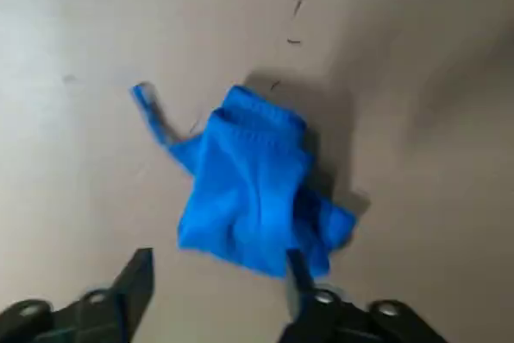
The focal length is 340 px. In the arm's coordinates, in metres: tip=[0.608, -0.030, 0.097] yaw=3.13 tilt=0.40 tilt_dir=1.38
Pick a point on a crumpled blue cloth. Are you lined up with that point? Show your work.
Crumpled blue cloth: at (256, 189)
Going straight down, the gripper lands at: (232, 185)
Error right in the image: about 0.015 m
Error up in the image: about 0.002 m
Image right, in the arm's axes = (cos(yaw), sin(yaw)) = (cos(3.13), sin(3.13)) = (-1.000, 0.012)
Image up, in the arm's axes = (-sin(yaw), cos(yaw)) = (-0.012, -1.000)
Move = error right * image right + error up * image up = 0.015 * (-1.000, 0.012) + 0.002 * (-0.012, -1.000) = (-0.015, -0.002) m
New position = tip + move = (0.608, -0.030) + (-0.015, -0.002) = (0.593, -0.032) m
Distance to move = sqrt((-0.015)^2 + (-0.002)^2) = 0.015 m
Lined up (within 0.02 m)? 0.015 < 0.02, so yes
